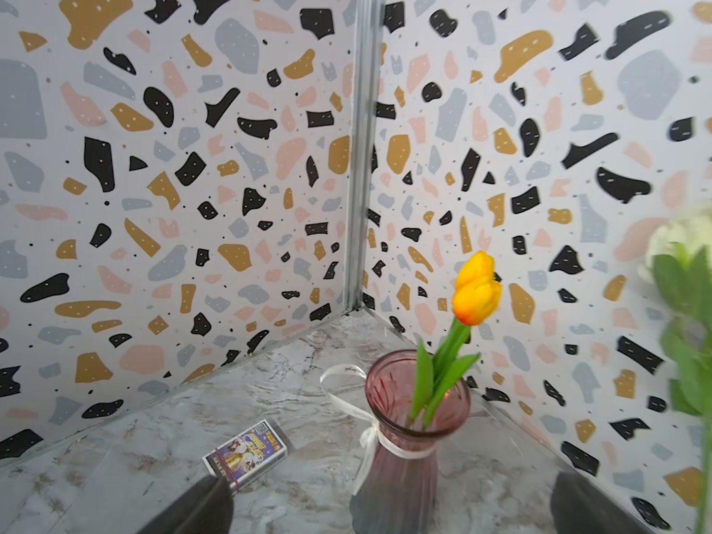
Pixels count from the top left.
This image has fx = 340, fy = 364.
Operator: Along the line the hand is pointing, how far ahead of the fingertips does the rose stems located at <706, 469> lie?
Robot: roughly 18.7 cm
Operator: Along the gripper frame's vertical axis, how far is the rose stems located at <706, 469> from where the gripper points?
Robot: down by 22.5 cm
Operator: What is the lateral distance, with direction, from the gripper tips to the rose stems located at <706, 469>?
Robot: right by 32.8 cm
